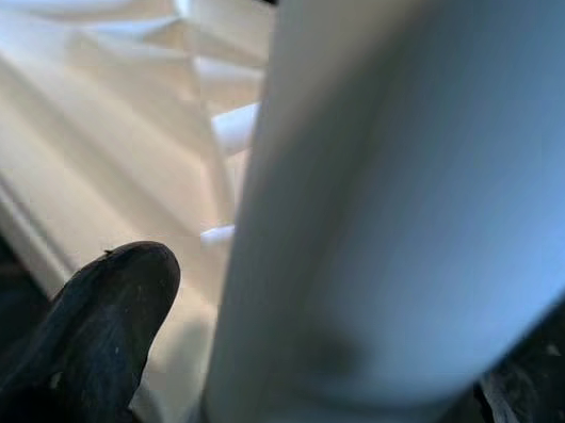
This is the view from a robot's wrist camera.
> Seen from the camera, which is farther off, the spot at pixel (160, 149) or the spot at pixel (445, 402)?
the spot at pixel (160, 149)
> Seen from the camera, which is farther off, the spot at pixel (61, 60) or the spot at pixel (182, 46)?
the spot at pixel (182, 46)
> Seen from the camera, which is farther off, the spot at pixel (521, 372) or the spot at pixel (35, 238)?
the spot at pixel (35, 238)
> the depth at the spot at pixel (562, 392) (m)?
~0.062 m
> Next, the distance between the spot at pixel (35, 238) and the spot at pixel (61, 60). Report lengths in m.
~0.172 m
> So how far is the spot at pixel (445, 402) from the spot at pixel (562, 392) (m)?
~0.016 m
